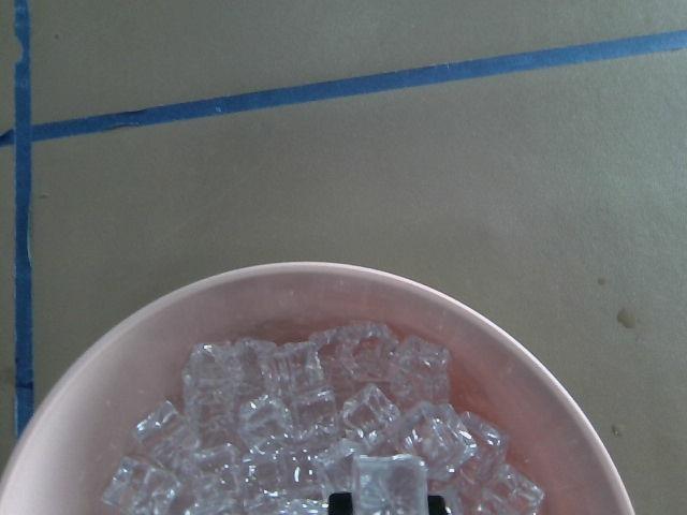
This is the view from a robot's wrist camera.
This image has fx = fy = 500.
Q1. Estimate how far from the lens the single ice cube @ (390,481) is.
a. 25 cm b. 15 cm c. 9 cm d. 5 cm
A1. b

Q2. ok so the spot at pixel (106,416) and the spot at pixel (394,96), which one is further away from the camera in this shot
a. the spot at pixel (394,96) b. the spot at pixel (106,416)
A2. a

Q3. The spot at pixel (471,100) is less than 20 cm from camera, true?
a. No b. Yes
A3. a

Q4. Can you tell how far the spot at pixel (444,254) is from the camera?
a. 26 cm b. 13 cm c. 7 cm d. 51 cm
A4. a

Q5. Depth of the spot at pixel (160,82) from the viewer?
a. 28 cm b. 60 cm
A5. a

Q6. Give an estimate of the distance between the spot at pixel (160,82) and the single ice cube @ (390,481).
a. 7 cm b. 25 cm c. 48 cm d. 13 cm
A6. b

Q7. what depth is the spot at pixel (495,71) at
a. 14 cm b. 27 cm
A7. b

